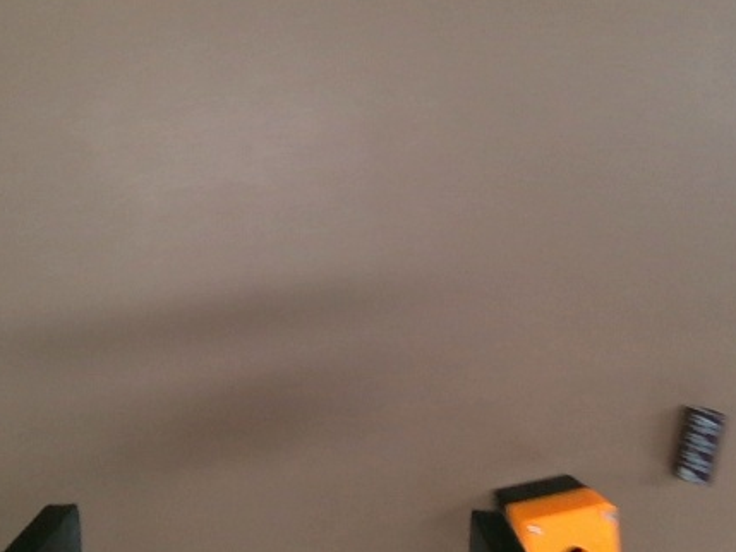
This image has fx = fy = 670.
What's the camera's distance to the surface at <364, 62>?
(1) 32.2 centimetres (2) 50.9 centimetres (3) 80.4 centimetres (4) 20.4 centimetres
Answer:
2
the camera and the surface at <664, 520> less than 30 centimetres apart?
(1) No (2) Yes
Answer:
1
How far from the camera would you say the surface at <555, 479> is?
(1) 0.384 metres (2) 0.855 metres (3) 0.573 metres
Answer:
3
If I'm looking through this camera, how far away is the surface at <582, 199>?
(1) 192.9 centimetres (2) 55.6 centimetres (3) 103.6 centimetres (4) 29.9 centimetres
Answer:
2
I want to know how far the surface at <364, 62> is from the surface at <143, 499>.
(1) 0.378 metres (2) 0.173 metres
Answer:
1
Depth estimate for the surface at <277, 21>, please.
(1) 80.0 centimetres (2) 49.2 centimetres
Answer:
2
